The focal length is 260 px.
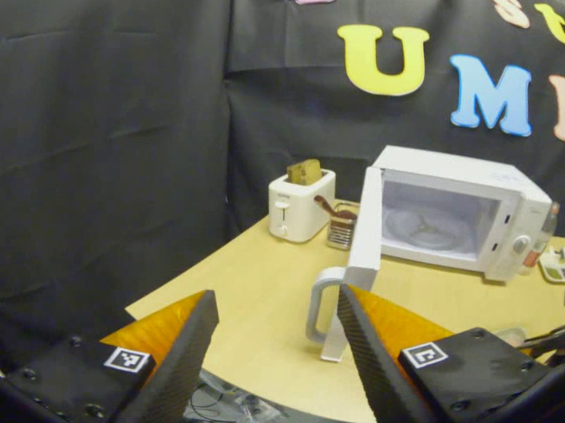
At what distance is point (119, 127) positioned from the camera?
644 mm

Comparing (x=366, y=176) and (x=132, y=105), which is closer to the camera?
(x=366, y=176)

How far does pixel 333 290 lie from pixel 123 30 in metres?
1.066

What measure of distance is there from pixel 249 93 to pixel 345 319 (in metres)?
1.070

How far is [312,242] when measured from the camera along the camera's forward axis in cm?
71.7

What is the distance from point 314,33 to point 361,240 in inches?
39.07

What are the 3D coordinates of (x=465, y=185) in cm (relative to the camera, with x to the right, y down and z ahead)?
(39.8, -5.2, 44.6)

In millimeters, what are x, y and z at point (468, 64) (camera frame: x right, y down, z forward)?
(726, -602, 607)

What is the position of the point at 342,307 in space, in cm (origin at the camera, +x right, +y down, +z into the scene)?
(3.7, 6.8, 14.4)

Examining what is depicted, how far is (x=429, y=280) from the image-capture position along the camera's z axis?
52.9 cm

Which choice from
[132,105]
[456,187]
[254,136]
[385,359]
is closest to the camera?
[385,359]

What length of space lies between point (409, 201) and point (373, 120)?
40.6 centimetres

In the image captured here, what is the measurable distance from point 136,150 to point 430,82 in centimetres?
109.7

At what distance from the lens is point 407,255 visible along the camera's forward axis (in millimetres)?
597

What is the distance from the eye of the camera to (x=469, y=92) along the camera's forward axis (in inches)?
26.20

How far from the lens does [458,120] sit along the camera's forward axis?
74.3cm

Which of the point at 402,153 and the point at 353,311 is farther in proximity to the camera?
the point at 402,153

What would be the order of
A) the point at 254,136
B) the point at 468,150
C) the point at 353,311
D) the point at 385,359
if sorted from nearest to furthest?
the point at 385,359
the point at 353,311
the point at 468,150
the point at 254,136

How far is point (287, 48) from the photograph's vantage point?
0.838 metres

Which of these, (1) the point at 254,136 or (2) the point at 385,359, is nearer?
(2) the point at 385,359

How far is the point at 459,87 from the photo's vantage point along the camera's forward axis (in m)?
0.676

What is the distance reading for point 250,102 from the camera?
3.230 feet

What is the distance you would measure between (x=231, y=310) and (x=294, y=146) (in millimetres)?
783
